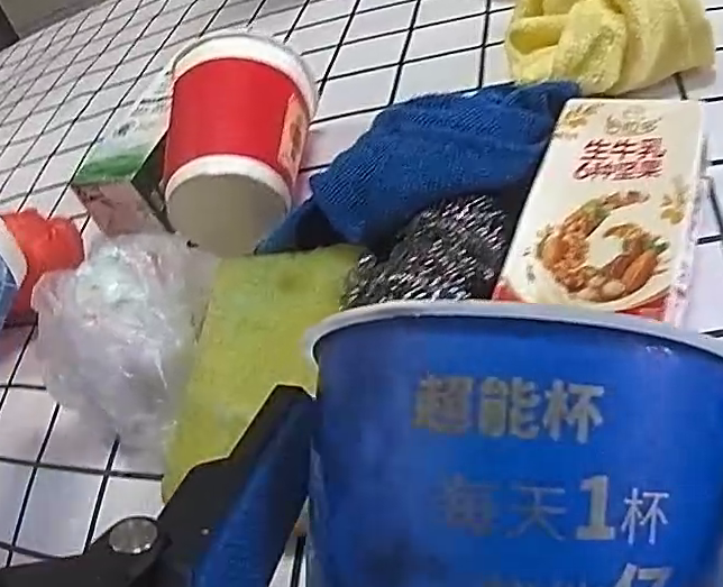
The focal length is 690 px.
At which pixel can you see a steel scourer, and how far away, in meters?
[430, 250], 0.195 meters

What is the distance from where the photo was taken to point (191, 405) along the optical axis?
215 millimetres

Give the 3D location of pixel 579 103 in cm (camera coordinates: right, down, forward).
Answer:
(7.2, -6.4, 21.6)

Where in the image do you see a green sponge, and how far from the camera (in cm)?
[256, 340], 22.4 cm

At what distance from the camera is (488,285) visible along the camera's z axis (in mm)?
186

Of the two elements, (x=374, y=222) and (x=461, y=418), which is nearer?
(x=461, y=418)

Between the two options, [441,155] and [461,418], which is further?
[441,155]

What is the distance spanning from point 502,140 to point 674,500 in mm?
149

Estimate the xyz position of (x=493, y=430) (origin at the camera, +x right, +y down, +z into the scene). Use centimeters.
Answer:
(1.6, 1.7, 8.5)

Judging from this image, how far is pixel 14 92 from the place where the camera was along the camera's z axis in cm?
60.2

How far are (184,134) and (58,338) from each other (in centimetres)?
9.6

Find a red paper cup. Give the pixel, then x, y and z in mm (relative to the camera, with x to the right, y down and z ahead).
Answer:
[234,144], at (-51, -56, 259)

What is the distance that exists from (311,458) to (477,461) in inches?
1.30

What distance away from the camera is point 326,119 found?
13.17 inches

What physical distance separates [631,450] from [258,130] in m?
0.216

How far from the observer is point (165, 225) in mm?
318

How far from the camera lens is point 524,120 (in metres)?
0.217

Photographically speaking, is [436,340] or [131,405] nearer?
[436,340]

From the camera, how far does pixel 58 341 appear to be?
0.228 meters

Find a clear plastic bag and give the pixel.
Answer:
[121, 329]

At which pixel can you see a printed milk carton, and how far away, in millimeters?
(610,211), 185 millimeters

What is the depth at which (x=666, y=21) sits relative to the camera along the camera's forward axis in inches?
9.15
